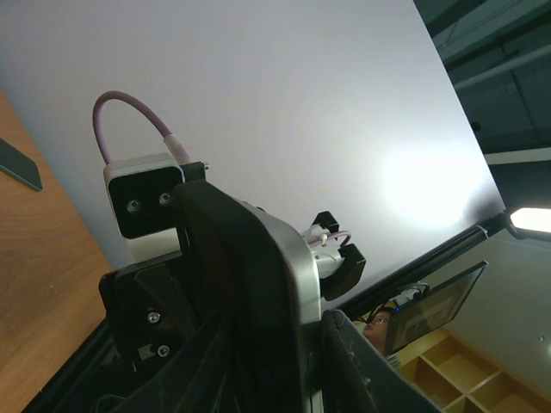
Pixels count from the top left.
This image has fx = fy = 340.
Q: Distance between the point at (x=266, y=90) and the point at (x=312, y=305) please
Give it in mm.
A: Roughly 770 mm
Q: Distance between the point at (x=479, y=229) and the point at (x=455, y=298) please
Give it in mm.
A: Roughly 197 mm
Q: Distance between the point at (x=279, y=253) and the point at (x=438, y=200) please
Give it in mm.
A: Roughly 902 mm
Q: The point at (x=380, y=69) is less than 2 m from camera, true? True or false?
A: True
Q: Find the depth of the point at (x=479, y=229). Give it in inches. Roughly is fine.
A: Roughly 35 in
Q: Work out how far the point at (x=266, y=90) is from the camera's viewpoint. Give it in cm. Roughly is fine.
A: Roughly 79 cm
